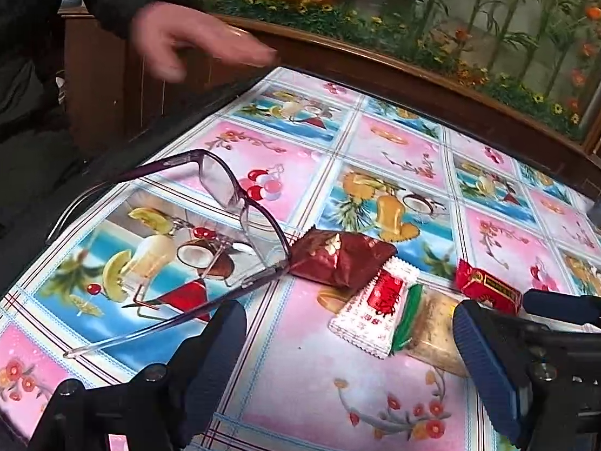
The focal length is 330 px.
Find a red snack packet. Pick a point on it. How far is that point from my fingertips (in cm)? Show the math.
Where the fingertips would meet: at (350, 300), depth ≈ 13.1 cm
Red snack packet: at (338, 258), depth ≈ 19.9 cm
Forward = object depth - fingertip depth = 19.9 - 13.1 = 6.8 cm
Right of the fingertips ≈ -0.7 cm
Down from the fingertips ≈ -0.8 cm
Total distance = √(forward² + right² + down²) = √(6.8² + (-0.7)² + (-0.8)²) = 6.9 cm
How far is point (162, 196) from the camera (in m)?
0.231
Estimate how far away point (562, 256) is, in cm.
36.0
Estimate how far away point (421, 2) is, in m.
1.054
